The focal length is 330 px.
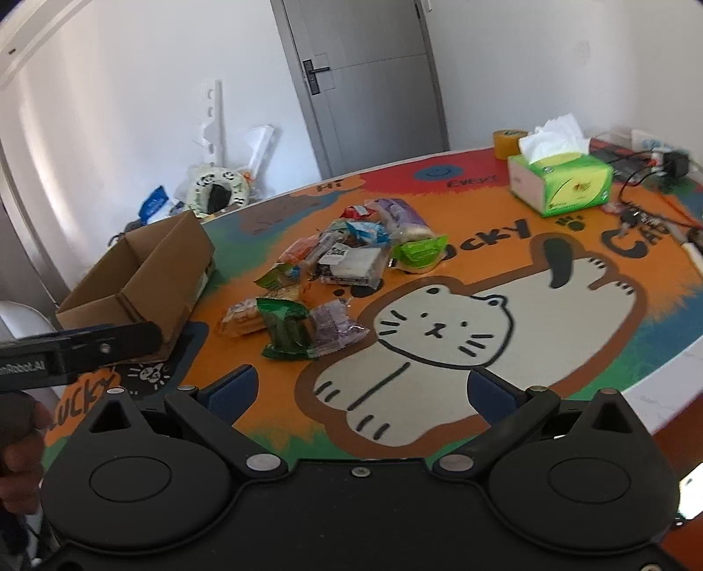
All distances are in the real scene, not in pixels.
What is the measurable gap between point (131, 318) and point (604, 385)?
418 mm

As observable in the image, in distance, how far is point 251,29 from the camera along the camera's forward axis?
1392mm

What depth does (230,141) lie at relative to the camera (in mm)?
1777

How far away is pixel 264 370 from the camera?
0.278 m

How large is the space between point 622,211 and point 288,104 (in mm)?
1881

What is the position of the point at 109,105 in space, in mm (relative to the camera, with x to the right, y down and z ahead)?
(-1680, -1237, 1432)

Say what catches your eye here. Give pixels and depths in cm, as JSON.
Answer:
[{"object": "painted cat mat", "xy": [439, 333], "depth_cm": 26.8}]

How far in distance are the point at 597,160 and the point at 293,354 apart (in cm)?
45.7

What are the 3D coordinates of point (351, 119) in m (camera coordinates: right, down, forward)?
(-0.059, -1.053, 1.828)

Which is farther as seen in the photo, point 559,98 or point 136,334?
point 559,98

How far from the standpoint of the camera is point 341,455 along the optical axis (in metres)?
0.200

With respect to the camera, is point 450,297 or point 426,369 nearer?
point 426,369

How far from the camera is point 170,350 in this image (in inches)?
12.61

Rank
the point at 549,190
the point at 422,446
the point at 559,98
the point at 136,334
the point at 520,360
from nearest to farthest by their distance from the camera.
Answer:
the point at 136,334 < the point at 422,446 < the point at 520,360 < the point at 549,190 < the point at 559,98

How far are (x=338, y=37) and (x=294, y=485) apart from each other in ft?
6.935

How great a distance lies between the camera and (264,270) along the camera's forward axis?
1.386 feet

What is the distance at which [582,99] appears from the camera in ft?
2.215

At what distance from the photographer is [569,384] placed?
19.5 cm
